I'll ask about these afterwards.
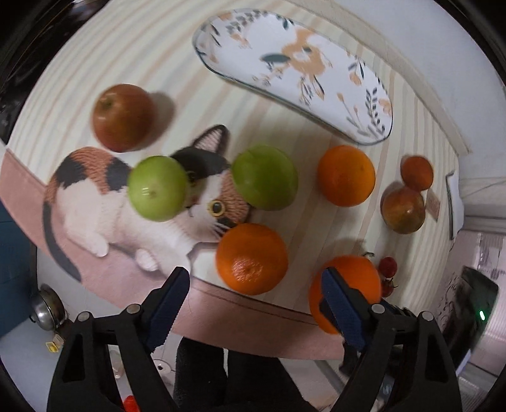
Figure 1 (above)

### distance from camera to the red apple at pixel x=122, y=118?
Approx. 4.6 inches

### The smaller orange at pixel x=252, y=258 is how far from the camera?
Approx. 6.3 inches

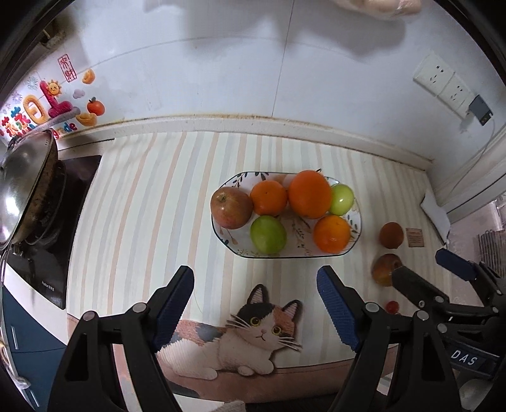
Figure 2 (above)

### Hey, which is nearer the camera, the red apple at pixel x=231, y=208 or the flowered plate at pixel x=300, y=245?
The red apple

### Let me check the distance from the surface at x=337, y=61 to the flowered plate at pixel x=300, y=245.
Approx. 13.3 inches

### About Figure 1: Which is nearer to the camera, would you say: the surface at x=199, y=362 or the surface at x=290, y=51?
The surface at x=290, y=51

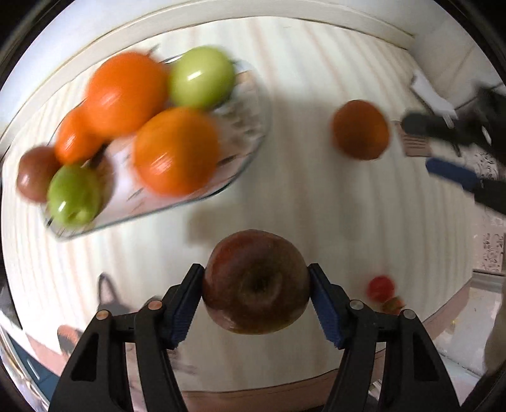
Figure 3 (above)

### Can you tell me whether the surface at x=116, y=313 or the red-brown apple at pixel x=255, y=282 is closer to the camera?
The red-brown apple at pixel x=255, y=282

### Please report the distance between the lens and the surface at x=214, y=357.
Approx. 6.0 inches

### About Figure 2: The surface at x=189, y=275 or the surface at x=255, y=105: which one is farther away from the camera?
The surface at x=255, y=105

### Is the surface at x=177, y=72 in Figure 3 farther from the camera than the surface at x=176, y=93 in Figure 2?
Nope

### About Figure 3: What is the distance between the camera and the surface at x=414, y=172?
Approx. 7.1 inches

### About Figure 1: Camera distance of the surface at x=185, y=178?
Approx. 5.9 inches

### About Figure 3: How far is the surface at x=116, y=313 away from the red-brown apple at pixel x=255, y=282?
Approx. 6.9 inches

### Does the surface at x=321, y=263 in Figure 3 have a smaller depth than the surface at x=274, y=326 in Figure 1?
Yep

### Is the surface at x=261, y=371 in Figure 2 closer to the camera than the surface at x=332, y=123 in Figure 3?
Nope

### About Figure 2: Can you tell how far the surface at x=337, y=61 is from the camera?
Approx. 9.4 inches

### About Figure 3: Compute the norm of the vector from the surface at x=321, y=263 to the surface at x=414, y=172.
Approx. 6.8 inches

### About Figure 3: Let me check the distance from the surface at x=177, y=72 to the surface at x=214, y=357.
Approx. 10.0 inches

